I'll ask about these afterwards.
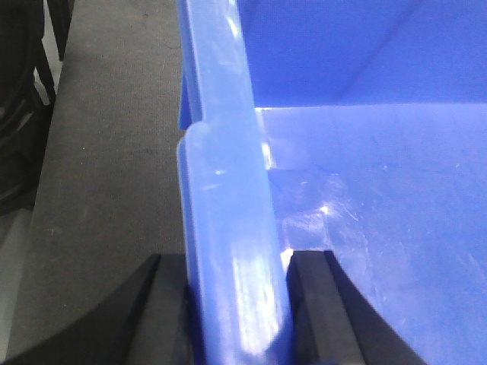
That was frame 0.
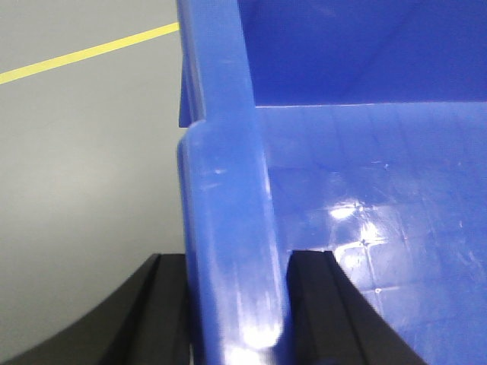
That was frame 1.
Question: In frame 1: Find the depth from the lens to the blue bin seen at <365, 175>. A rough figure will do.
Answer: 31 cm

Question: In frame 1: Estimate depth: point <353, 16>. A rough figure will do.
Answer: 24 cm

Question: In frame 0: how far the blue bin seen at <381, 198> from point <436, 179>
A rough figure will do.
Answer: 6 cm

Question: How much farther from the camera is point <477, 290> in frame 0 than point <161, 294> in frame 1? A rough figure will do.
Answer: 20 cm

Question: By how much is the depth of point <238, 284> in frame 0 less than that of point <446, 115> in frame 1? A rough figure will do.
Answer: 27 cm

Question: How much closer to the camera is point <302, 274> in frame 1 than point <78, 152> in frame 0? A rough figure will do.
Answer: 42 cm

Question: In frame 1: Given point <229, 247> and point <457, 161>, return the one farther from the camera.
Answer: point <457, 161>

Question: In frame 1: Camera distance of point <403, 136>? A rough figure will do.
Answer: 33 cm

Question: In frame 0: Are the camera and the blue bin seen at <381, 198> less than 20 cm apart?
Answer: no

